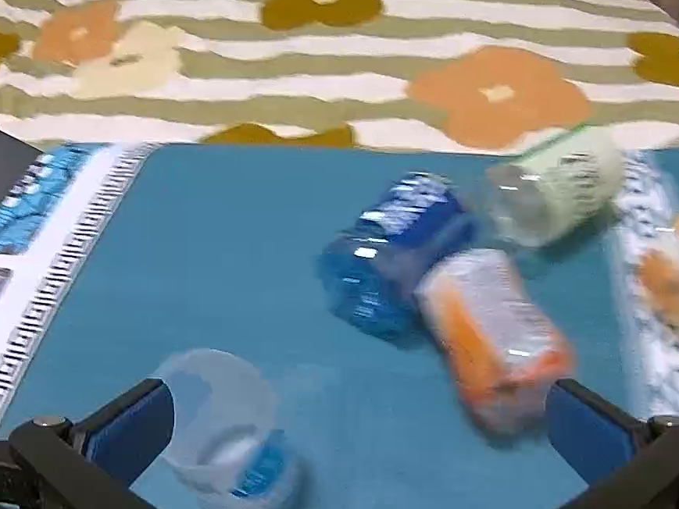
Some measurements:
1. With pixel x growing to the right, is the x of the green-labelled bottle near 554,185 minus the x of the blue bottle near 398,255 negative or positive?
Positive.
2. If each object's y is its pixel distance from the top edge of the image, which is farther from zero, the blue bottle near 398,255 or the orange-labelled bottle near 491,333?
The orange-labelled bottle.
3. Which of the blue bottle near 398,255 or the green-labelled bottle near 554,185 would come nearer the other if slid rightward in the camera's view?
The blue bottle.
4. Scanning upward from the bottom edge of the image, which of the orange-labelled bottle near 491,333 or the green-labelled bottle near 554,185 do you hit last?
The green-labelled bottle.
